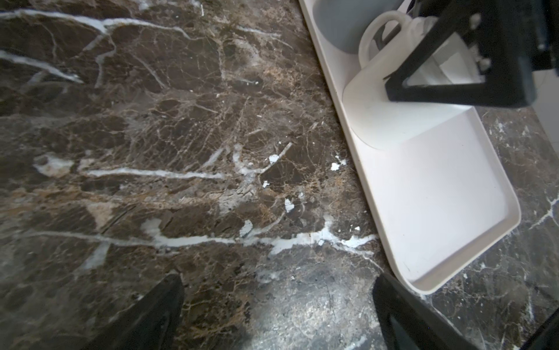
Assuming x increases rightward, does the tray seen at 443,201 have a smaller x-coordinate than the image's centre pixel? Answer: No.
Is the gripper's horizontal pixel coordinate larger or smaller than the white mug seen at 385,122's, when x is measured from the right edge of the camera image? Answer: Larger.
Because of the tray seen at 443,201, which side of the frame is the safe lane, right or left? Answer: Left.
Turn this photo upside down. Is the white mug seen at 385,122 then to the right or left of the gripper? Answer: Left.
